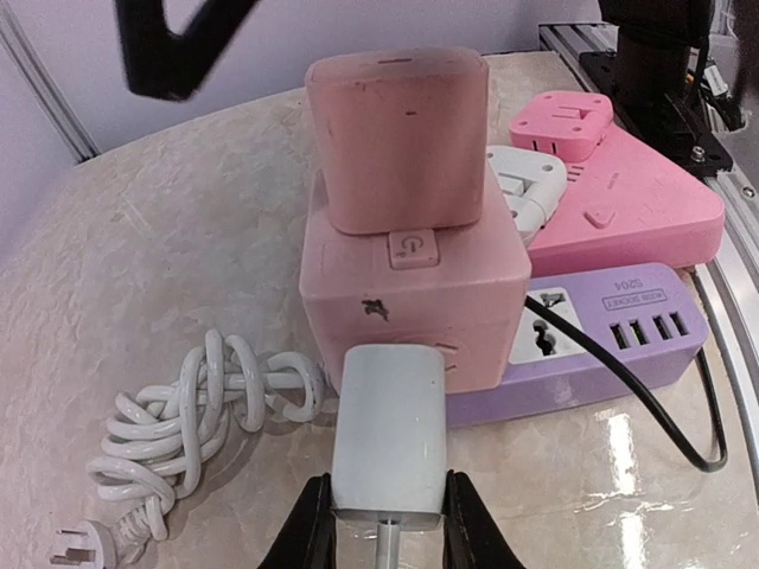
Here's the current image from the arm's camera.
- If a detector's box slid from the white plug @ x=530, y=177 onto the pink block @ x=401, y=113 by mistake, did it slide right or left?
- left
- If the image were mirrored left-to-right, which side would the white plug be on relative to the pink block @ x=401, y=113, left or right?
- left
- Would the camera flash's light be weaker by the time it reached the pink block @ x=401, y=113 than at the white plug?
- no
- Stretching a string straight from the camera to each, which of the white plug or the pink block @ x=401, y=113 needs more string?
- the white plug
